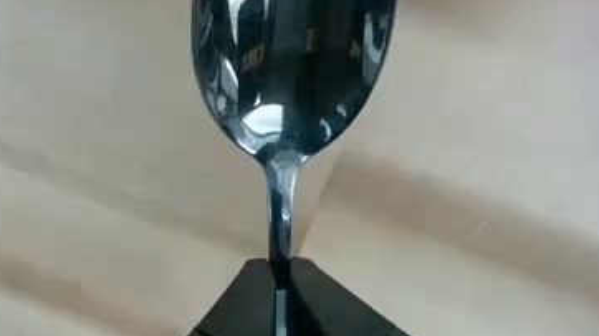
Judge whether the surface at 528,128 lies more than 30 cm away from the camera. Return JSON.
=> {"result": false}
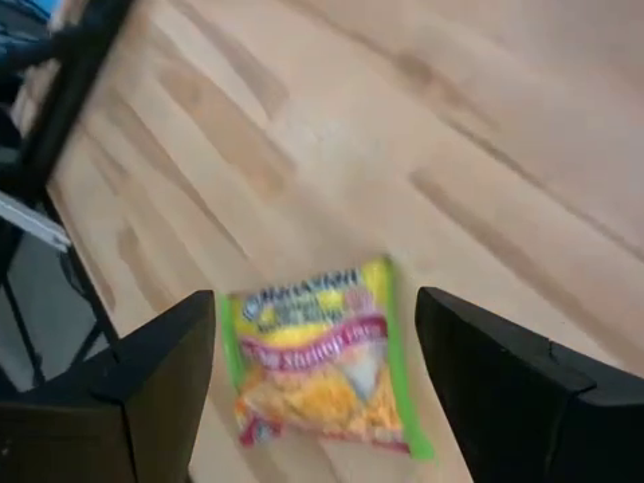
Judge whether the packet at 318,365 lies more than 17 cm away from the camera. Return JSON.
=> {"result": true}
